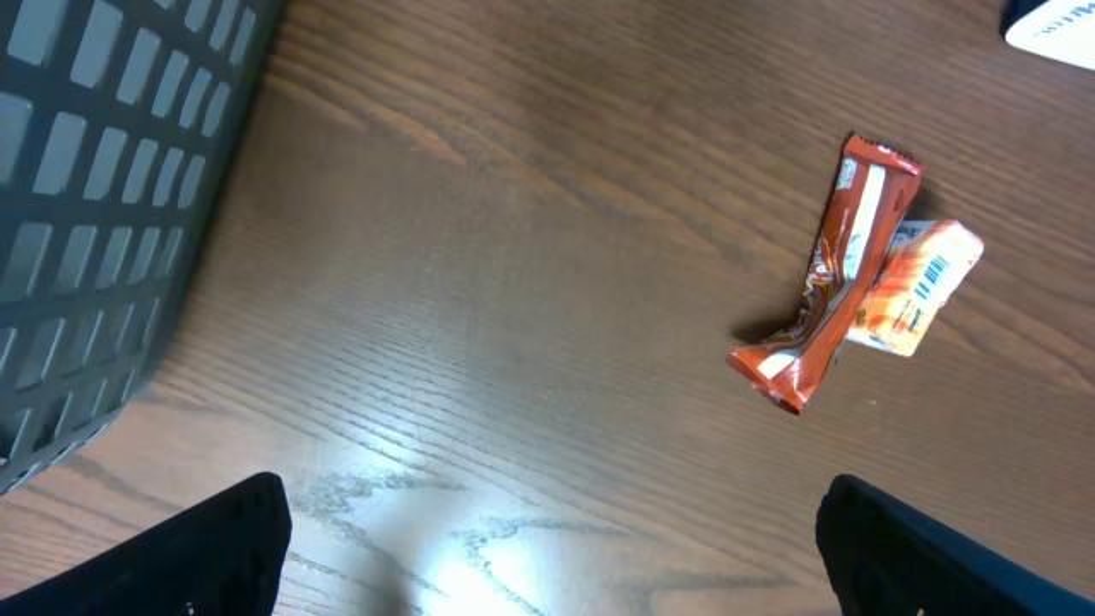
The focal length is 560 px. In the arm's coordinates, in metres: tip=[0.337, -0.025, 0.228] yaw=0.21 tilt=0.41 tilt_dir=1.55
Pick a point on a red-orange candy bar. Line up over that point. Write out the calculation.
Red-orange candy bar: at (784, 365)
Where the gripper would land: (508, 341)
Gap right in the picture ≈ 0.154 m
Gap up in the picture ≈ -0.009 m
Picture right, in the arm's axes = (cos(yaw), sin(yaw)) = (cos(0.21), sin(0.21)) = (0.978, 0.208)
Picture up, in the arm's axes = (-sin(yaw), cos(yaw)) = (-0.208, 0.978)
Move = gap right · picture right + gap up · picture up = 0.154 · (0.978, 0.208) + (-0.009) · (-0.208, 0.978) = (0.152, 0.023) m
Goal = tip + move = (0.337, -0.025) + (0.152, 0.023) = (0.489, -0.002) m
Length of the move = √(0.152² + 0.023²) = 0.154 m
Lined up before the move (within 0.02 m)? 0.154 ≥ 0.02, so no
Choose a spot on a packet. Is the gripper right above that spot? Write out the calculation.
Packet: at (936, 248)
Where the gripper would land: (508, 341)
Gap right in the picture ≈ 0.227 m
Gap up in the picture ≈ 0.057 m
Picture right, in the arm's axes = (cos(yaw), sin(yaw)) = (cos(0.21), sin(0.21)) = (0.978, 0.208)
Picture up, in the arm's axes = (-sin(yaw), cos(yaw)) = (-0.208, 0.978)
Move = gap right · picture right + gap up · picture up = 0.227 · (0.978, 0.208) + 0.057 · (-0.208, 0.978) = (0.210, 0.103) m
Goal = tip + move = (0.337, -0.025) + (0.210, 0.103) = (0.547, 0.078) m
Length of the move = √(0.210² + 0.103²) = 0.234 m
Lined up (within 0.02 m)? 0.234 ≥ 0.02, so no
